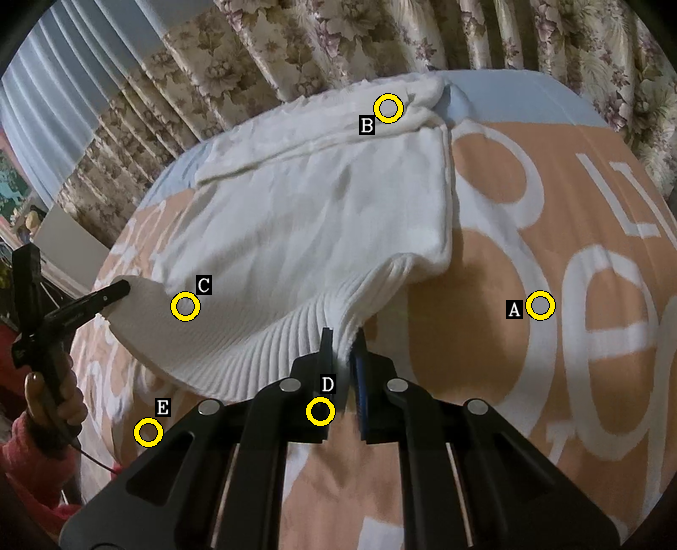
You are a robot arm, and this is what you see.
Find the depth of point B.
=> around 280 millimeters
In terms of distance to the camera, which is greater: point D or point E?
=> point E
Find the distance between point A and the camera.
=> around 123 millimeters
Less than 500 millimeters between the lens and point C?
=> yes
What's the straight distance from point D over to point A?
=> around 140 millimeters
